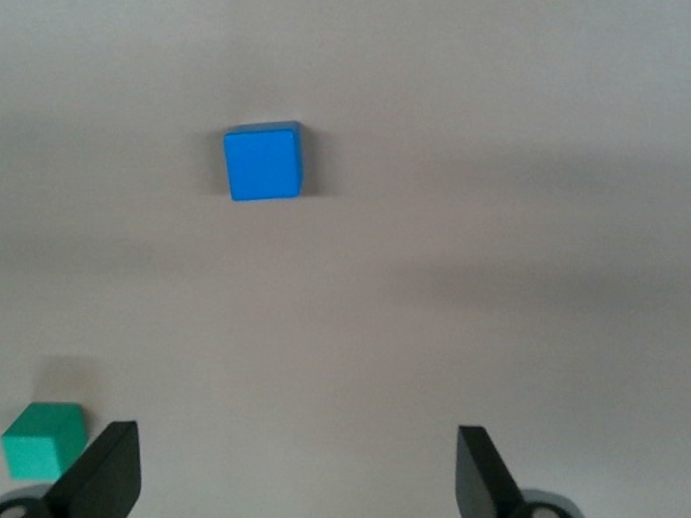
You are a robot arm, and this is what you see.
### quick check: the spot at pixel (521, 88) or the spot at pixel (611, 423) closer to cam?
The spot at pixel (521, 88) is closer.

### The spot at pixel (279, 403) — depth?
Estimated at 51.4 cm.

### Distance of the spot at pixel (372, 388) from the lens?
The depth is 50.7 cm.

### Distance of the spot at pixel (399, 199) from the lens?
Somewhere near 43.9 cm.

